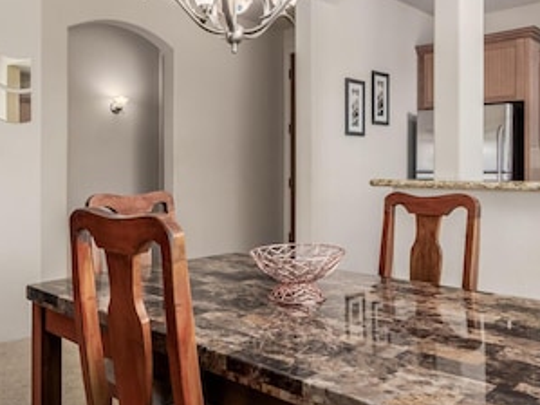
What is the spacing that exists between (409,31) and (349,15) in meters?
1.14

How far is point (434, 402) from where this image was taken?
93cm

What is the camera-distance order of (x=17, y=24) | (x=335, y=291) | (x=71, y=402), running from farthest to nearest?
(x=17, y=24) > (x=71, y=402) > (x=335, y=291)

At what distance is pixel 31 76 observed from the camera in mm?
3619

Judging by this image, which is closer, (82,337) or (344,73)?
(82,337)

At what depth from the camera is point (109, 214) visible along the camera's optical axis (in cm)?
114

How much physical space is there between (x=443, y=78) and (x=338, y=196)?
1.46 meters

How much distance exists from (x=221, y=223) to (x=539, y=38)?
333 cm

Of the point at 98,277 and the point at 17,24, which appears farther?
the point at 17,24

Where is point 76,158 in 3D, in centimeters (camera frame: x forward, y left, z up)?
(533, 185, 43)

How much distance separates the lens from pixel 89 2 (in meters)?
4.34

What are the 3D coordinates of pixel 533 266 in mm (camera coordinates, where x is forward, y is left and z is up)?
(2656, -1212, -290)

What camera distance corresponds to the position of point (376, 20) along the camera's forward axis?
4.94m

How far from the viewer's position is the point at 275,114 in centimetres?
610

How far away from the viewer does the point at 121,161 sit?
5.70 metres

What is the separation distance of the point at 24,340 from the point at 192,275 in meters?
2.26

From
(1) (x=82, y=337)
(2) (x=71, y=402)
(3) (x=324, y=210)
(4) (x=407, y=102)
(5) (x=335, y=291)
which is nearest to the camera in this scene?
(1) (x=82, y=337)

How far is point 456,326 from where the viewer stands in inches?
53.9

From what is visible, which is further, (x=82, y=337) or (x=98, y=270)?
(x=98, y=270)

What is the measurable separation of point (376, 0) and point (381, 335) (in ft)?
13.9

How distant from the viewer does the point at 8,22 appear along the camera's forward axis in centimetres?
349

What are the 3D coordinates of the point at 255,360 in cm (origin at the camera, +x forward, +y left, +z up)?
(112, 3, -31)

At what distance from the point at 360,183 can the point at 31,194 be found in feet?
8.42
